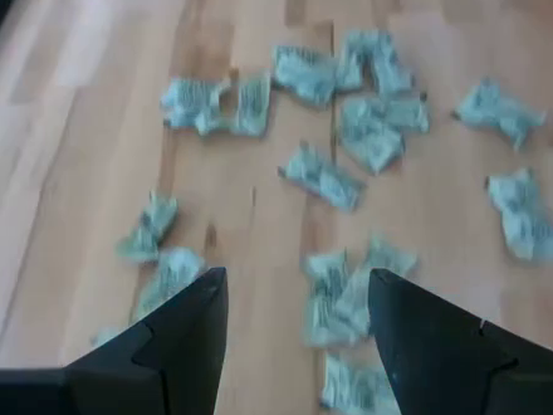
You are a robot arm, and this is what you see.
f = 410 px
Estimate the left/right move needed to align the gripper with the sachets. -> Right 29 mm.
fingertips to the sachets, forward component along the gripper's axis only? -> 165 mm.
